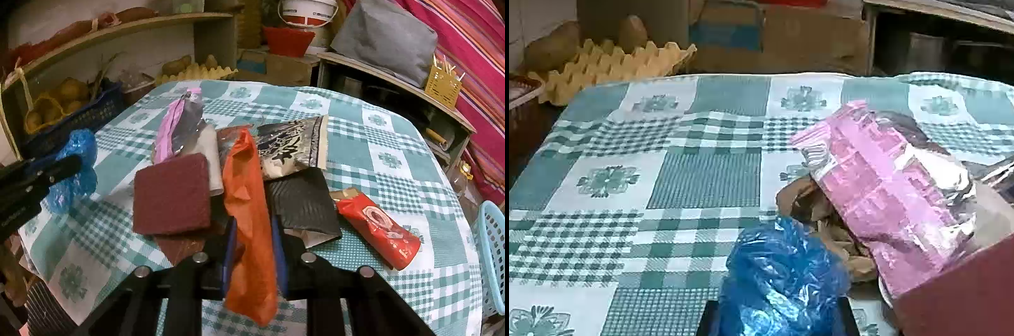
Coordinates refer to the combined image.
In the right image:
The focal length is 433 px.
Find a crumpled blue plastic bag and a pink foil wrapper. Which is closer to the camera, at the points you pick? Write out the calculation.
Crumpled blue plastic bag: at (773, 322), depth ≈ 10.8 cm
Pink foil wrapper: at (888, 189), depth ≈ 21.2 cm
Depths: 10.8 < 21.2
Closer to the camera: crumpled blue plastic bag
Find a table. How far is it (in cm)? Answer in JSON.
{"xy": [608, 182], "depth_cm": 31.9}
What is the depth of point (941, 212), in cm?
19.6
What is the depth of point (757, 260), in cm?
12.2
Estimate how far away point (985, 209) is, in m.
0.204
